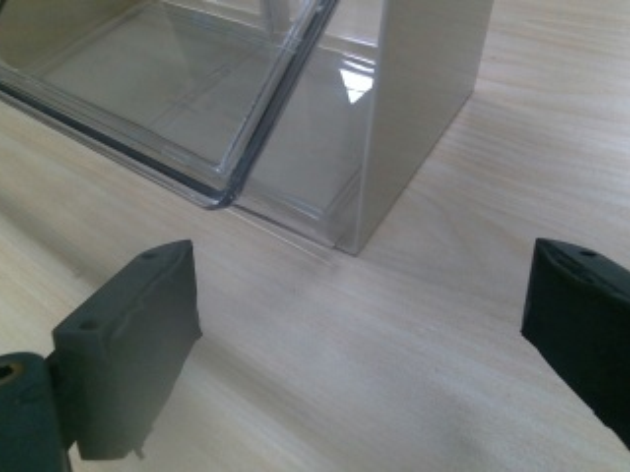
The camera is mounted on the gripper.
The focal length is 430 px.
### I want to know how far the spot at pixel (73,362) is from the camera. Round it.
0.06 m.

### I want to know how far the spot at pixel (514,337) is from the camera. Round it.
0.15 m.

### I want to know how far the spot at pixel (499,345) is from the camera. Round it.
0.15 m.

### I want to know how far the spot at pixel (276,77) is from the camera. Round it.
0.10 m.

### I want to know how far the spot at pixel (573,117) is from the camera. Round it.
0.21 m.

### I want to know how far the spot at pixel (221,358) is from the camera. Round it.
0.16 m.

